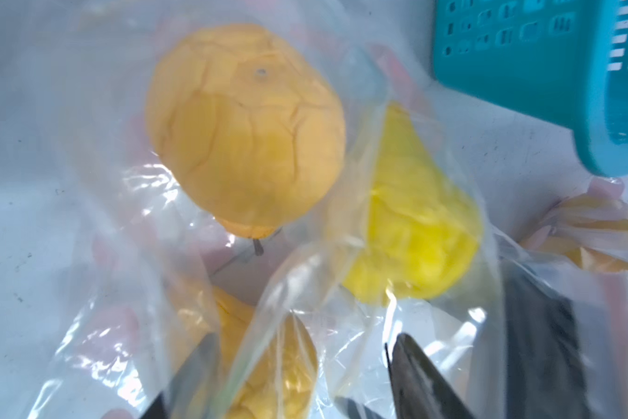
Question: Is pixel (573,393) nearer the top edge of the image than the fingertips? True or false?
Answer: False.

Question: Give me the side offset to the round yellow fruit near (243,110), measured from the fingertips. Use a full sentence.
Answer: Measured sideways from the fingers, the position of the round yellow fruit near (243,110) is 0.02 meters left.

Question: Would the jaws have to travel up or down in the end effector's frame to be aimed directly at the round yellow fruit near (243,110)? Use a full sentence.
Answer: In gripper coordinates, pointing straight at the round yellow fruit near (243,110) requires the gripper to move up.

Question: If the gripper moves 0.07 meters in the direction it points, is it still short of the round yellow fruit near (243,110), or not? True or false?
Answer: false

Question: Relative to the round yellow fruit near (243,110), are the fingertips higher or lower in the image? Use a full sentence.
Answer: In the image, the fingertips appear lower than the round yellow fruit near (243,110).

